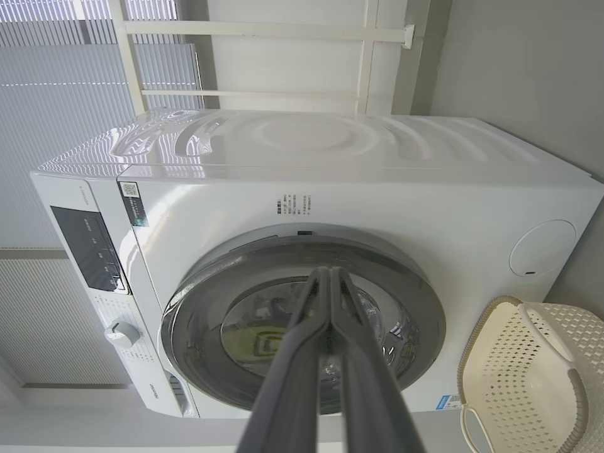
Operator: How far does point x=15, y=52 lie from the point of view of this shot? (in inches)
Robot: 39.7 in.
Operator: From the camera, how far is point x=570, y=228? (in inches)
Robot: 16.3 in.
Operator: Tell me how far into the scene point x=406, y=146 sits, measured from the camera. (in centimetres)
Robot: 51.2 cm.
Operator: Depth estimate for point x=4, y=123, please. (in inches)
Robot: 44.1 in.
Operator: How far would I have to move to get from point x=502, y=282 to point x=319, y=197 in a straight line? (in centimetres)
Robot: 33.3 cm.
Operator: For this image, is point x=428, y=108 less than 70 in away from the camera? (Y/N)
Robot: Y.
